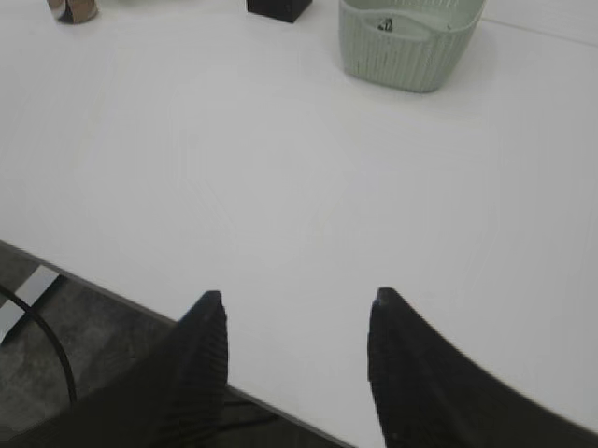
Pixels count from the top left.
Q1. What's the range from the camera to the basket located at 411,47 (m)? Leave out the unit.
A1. 0.485

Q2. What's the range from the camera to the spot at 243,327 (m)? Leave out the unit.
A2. 0.359

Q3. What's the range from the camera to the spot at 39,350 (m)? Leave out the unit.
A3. 1.073

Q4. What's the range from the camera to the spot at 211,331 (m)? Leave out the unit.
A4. 0.099

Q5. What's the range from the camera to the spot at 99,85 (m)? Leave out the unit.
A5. 0.536

